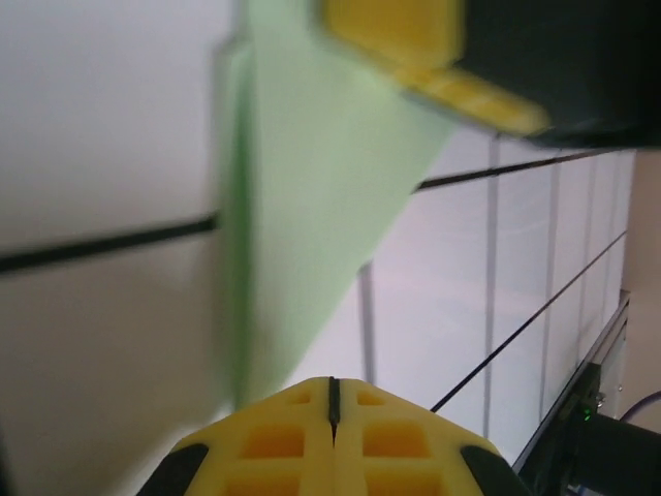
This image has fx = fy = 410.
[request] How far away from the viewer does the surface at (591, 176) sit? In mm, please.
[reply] 340 millimeters
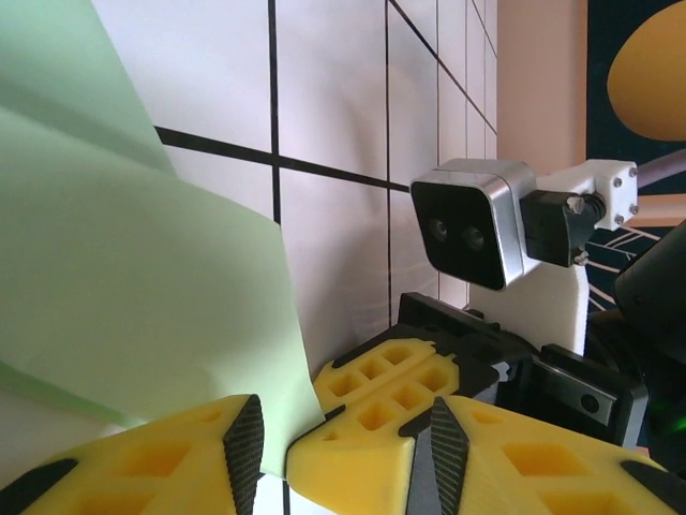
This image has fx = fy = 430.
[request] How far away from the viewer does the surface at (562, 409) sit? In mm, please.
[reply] 150 millimeters
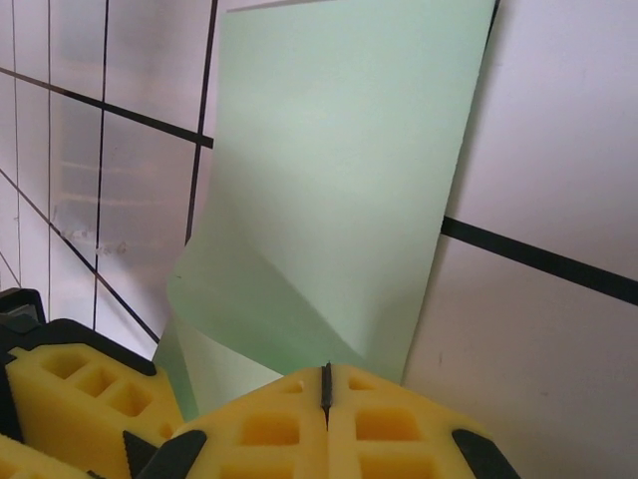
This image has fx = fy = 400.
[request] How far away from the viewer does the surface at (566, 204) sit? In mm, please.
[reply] 72 millimeters
